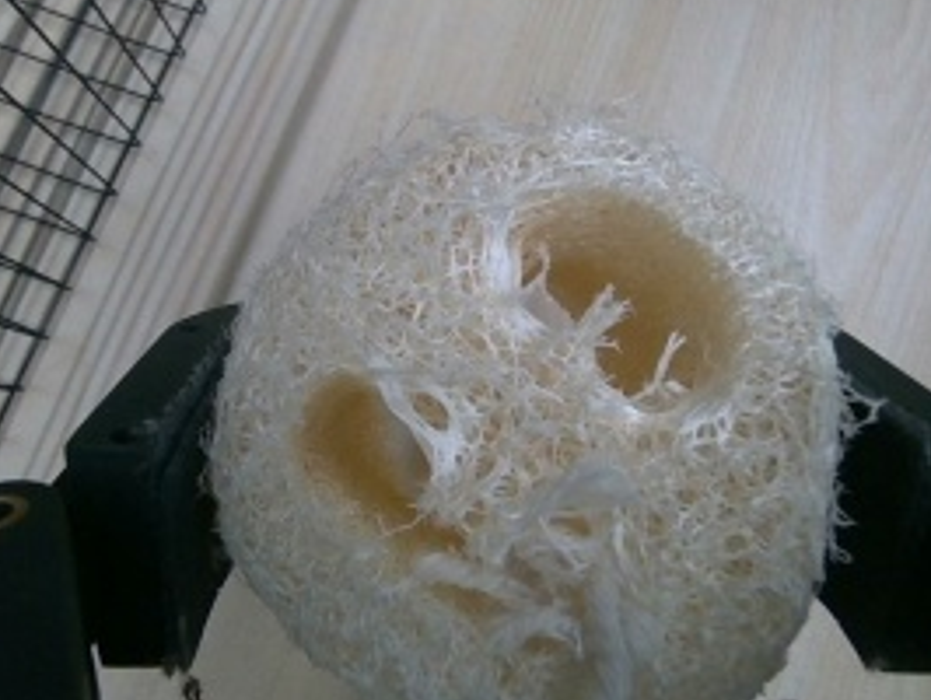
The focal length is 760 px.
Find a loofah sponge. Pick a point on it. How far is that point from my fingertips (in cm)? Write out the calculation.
Where the fingertips would meet: at (495, 359), depth ≈ 11.4 cm
Loofah sponge: at (530, 407), depth ≈ 6.8 cm
Forward = object depth - fingertip depth = 6.8 - 11.4 = -4.6 cm
Right of the fingertips ≈ -0.1 cm
Down from the fingertips ≈ 0.1 cm
Total distance = sqrt(forward^2 + right^2 + down^2) = sqrt((-4.6)^2 + (-0.1)^2 + 0.1^2) = 4.6 cm
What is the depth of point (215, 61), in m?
0.199
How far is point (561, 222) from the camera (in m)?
0.075
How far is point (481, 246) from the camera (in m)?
0.072
